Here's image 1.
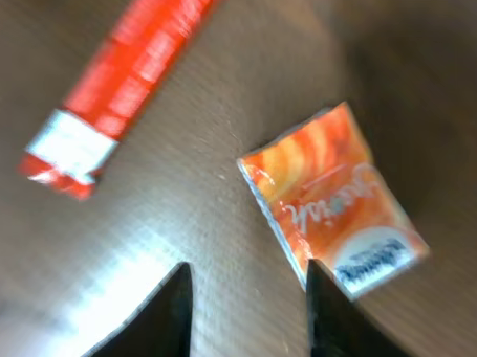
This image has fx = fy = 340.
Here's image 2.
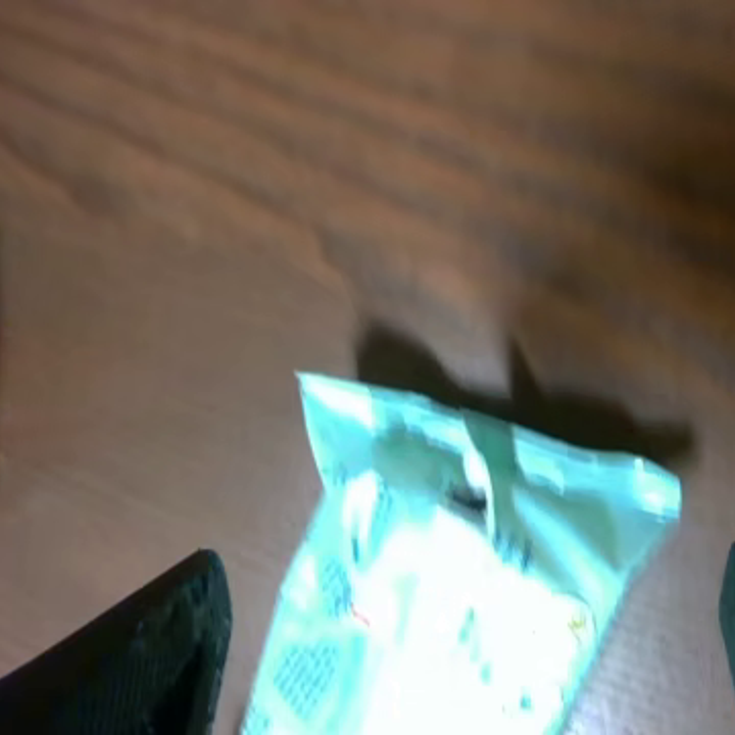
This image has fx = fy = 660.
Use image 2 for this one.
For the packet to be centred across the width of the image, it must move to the left.
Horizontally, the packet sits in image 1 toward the right.
